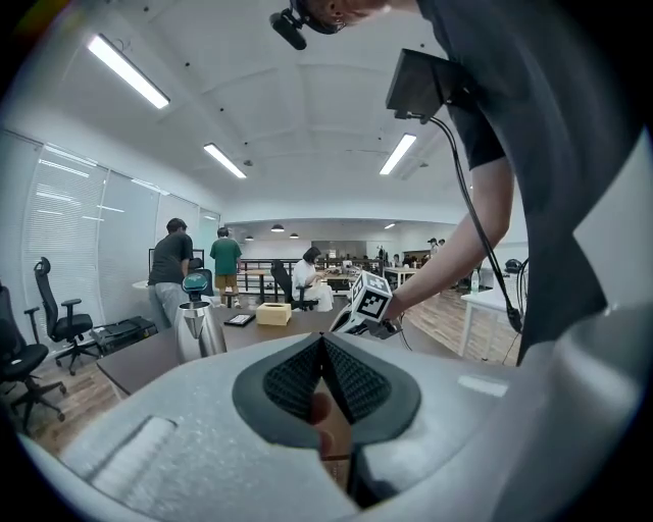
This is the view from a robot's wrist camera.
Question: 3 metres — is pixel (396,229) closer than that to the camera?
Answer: no

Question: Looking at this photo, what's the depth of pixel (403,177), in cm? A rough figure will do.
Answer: 397 centimetres

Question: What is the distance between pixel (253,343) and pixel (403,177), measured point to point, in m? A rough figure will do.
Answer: 5.14 metres

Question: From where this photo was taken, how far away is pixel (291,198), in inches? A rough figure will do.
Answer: 166 inches

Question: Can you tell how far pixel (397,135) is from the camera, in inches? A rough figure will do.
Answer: 103 inches

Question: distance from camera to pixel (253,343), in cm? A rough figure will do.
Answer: 55 centimetres

